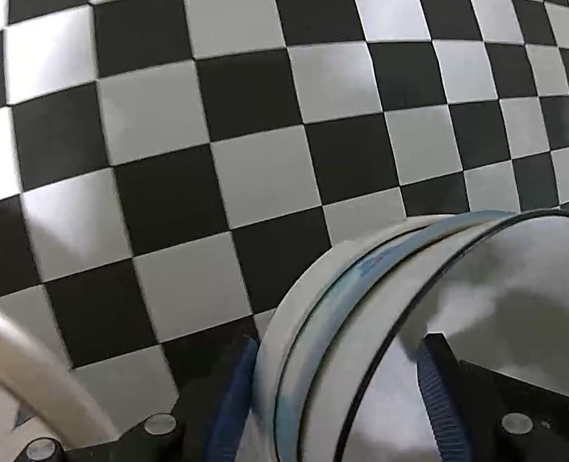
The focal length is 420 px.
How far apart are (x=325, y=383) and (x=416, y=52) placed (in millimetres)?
183

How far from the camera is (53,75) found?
14.8 centimetres

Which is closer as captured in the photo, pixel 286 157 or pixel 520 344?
pixel 520 344

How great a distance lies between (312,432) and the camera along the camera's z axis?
0.245 ft

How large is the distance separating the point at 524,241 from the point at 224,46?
0.142m

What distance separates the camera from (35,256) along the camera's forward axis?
15.0cm

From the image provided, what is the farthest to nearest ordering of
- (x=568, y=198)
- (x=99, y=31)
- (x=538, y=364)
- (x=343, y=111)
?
(x=568, y=198) → (x=343, y=111) → (x=99, y=31) → (x=538, y=364)

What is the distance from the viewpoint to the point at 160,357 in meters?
0.167

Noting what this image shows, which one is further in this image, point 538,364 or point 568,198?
point 568,198

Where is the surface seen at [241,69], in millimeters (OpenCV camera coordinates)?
(-20, -70, 173)

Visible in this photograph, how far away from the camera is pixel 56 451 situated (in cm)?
6.7

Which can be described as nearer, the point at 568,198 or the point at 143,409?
the point at 143,409

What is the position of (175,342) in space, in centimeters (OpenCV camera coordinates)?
(-4.6, 4.6, 16.9)

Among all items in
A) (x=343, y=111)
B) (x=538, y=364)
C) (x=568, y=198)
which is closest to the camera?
(x=538, y=364)

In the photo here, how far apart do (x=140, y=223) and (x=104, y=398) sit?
0.250 ft

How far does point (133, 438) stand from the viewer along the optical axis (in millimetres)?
71

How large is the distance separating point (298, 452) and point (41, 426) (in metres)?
0.101

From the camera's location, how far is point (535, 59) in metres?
0.229

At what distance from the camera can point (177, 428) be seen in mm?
76

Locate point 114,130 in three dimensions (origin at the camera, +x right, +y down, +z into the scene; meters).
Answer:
(-0.070, -0.040, 0.158)

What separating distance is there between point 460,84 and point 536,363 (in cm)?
15.6

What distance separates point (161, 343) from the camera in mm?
167

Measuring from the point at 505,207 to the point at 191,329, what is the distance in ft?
0.602
